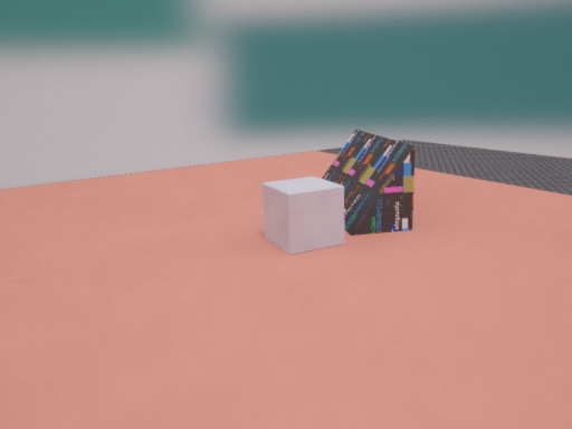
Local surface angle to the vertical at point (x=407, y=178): 0 degrees
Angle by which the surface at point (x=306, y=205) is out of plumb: 0 degrees
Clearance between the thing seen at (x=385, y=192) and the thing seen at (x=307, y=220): 1.5 cm
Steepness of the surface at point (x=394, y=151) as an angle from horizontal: 53 degrees
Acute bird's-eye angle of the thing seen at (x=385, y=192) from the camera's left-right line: 80 degrees
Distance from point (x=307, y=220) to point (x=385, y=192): 7.1 cm
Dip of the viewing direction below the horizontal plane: 15 degrees
